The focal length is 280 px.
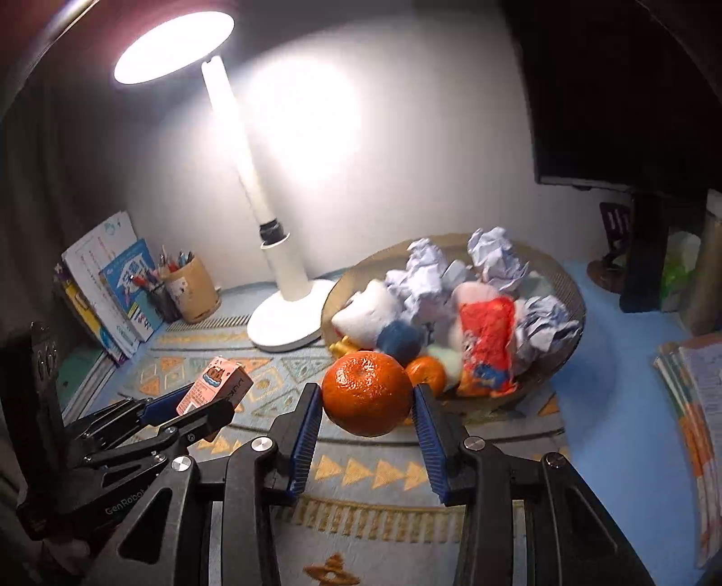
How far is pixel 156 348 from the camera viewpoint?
0.478 meters

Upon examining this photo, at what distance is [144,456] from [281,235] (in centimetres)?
35.3

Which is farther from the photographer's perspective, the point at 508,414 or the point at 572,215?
the point at 572,215

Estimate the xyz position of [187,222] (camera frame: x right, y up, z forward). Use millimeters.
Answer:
(-366, 202, 466)

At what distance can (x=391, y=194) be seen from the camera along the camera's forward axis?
1.260ft

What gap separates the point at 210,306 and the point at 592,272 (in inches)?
27.85

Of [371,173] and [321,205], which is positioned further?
[321,205]

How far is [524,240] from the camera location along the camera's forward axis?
0.379m

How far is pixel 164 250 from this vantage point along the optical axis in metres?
0.511

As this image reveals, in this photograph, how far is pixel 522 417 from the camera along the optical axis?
21.3cm

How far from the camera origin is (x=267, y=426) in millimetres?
275

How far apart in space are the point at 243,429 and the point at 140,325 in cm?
46.8

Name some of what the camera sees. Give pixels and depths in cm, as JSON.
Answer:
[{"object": "patterned mat", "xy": [361, 469], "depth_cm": 21.7}, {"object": "wicker basket", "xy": [569, 288], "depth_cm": 22.3}]

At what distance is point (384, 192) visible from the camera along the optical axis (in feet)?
1.256

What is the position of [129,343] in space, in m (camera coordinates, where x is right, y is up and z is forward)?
(-0.556, -0.057, 0.483)

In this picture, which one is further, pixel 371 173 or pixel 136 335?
pixel 136 335

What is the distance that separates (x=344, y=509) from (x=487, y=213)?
0.416 metres

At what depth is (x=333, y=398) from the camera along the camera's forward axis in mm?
112
